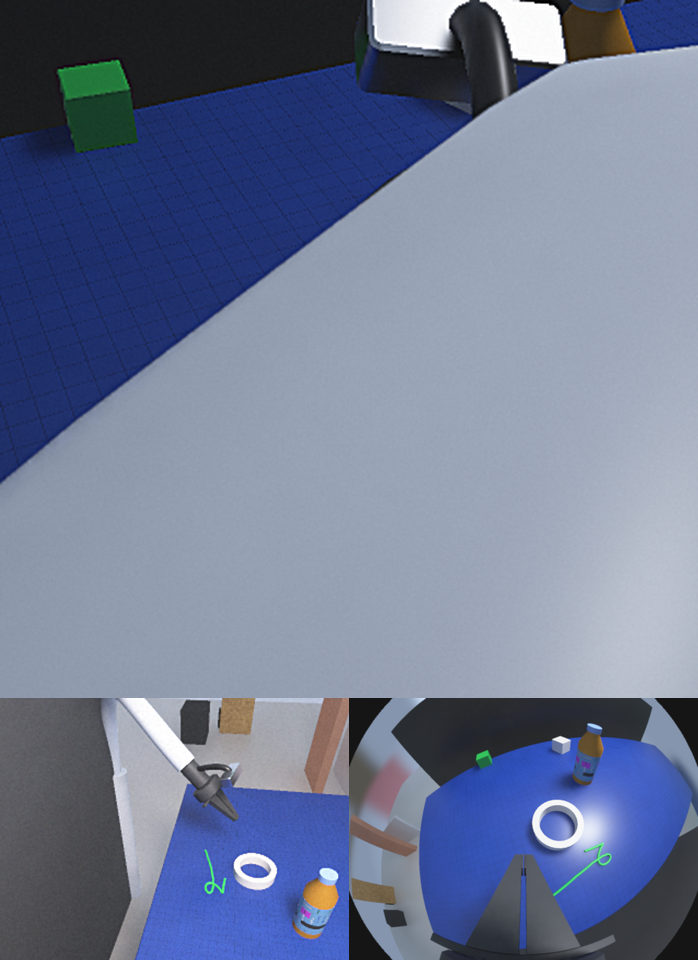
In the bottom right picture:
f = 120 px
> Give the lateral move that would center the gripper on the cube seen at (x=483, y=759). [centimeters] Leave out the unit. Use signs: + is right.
-13.6
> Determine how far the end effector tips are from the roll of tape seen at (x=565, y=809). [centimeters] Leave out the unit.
16.2
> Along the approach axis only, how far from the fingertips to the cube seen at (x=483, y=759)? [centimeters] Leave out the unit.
30.0
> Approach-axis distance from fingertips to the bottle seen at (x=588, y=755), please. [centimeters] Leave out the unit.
13.4
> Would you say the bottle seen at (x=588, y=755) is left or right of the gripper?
right
